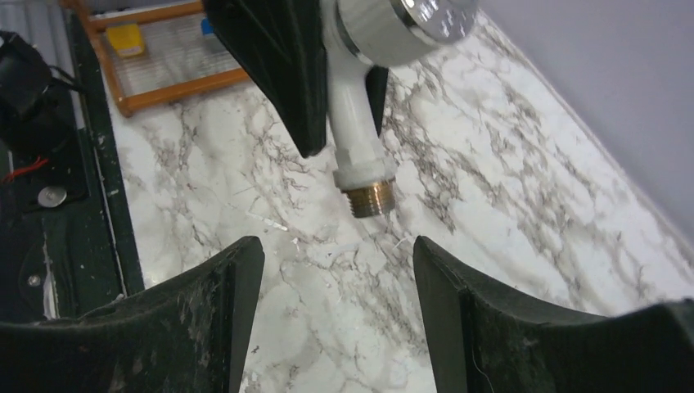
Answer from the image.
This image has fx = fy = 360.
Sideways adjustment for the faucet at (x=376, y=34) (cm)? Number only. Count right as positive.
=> +1.4
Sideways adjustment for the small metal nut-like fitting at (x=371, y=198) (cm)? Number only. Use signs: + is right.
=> +1.4
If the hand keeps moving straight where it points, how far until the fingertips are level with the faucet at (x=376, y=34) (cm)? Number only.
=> 2.6
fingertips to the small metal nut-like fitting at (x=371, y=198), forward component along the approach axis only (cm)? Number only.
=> 0.9
